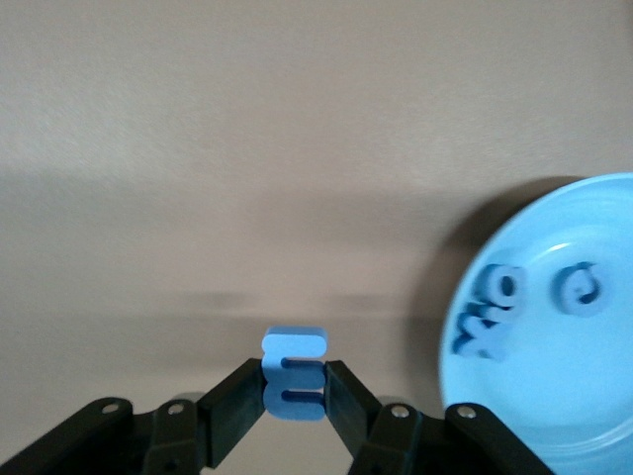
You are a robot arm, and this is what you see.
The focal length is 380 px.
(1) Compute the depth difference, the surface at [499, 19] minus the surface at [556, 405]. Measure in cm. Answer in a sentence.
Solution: I'd say -3.7 cm.
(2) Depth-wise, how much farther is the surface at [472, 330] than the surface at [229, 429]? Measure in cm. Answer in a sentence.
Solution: The surface at [472, 330] sits 11.8 cm further back.
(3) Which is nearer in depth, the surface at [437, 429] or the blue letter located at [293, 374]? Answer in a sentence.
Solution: Pretty sure it's the surface at [437, 429].
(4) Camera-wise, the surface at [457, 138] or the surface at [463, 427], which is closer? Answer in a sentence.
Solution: Pretty sure it's the surface at [463, 427].
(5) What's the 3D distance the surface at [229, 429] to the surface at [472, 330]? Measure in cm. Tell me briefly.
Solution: roughly 16.1 cm
